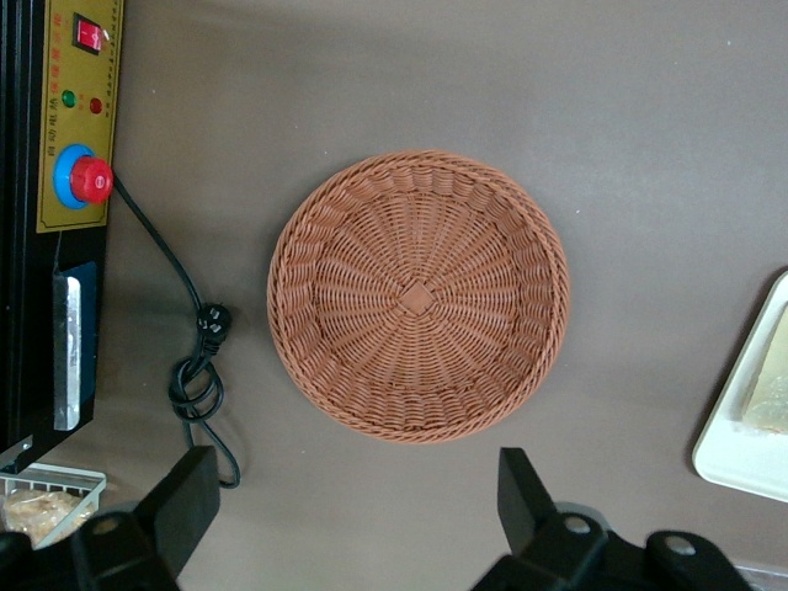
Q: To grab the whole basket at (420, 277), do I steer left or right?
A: Right.
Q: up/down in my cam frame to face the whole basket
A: Up.
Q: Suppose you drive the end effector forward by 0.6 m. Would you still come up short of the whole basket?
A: Nope.
